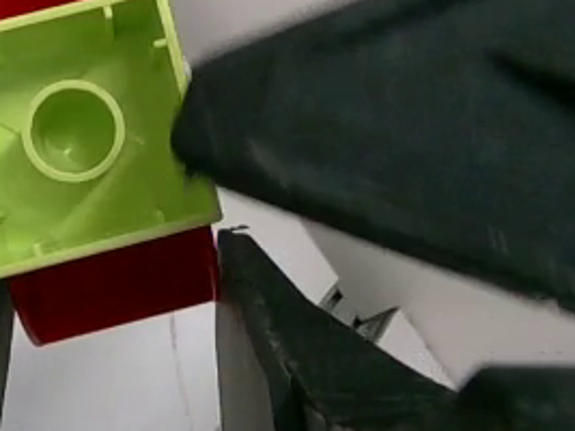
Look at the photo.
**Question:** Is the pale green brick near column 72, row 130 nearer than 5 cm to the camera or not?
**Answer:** no

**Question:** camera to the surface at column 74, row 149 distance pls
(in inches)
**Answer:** about 4.7 in

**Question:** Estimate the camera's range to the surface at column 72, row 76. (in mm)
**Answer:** about 116 mm

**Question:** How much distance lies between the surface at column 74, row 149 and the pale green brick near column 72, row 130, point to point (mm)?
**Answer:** about 3 mm

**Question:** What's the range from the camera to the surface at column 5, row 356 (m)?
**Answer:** about 0.132 m

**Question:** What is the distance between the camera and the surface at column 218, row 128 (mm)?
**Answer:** about 84 mm

